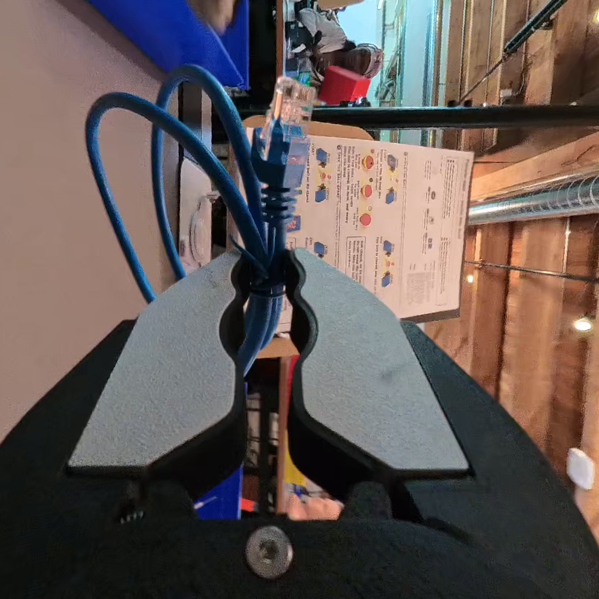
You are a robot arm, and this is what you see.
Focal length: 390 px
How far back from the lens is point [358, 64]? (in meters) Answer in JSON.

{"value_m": 2.20}

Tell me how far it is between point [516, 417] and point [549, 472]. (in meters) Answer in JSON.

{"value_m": 5.31}

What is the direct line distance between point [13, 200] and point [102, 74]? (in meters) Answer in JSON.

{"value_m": 0.17}

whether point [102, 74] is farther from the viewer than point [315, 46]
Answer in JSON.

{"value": false}

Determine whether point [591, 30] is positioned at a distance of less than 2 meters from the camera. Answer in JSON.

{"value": false}

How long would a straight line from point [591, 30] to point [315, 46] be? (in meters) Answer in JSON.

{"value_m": 3.55}

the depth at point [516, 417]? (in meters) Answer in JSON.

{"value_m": 4.66}

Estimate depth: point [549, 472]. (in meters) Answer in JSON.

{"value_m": 0.07}

